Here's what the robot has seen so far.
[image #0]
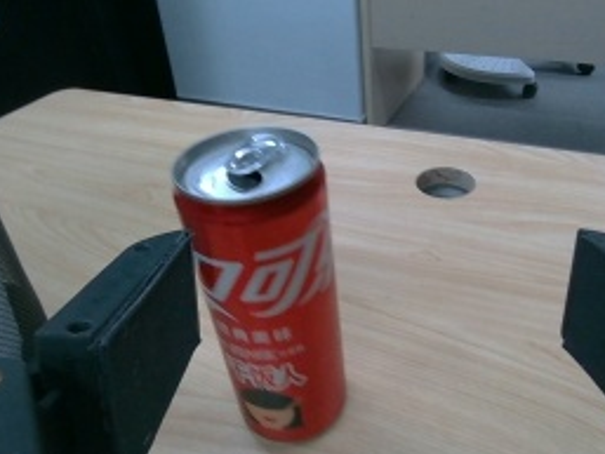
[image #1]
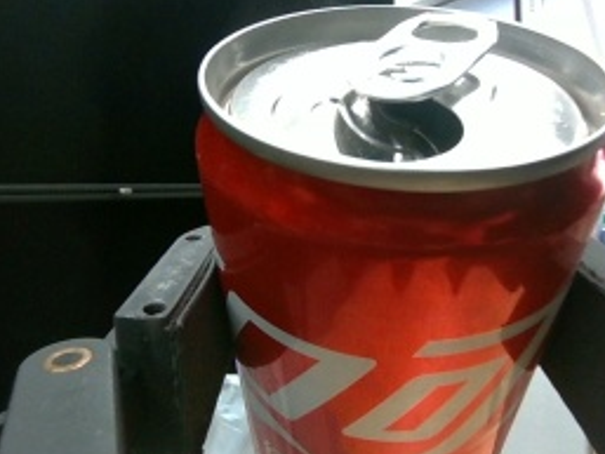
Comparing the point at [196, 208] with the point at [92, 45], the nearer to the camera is the point at [92, 45].
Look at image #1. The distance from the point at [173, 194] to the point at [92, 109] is 28.8 cm.
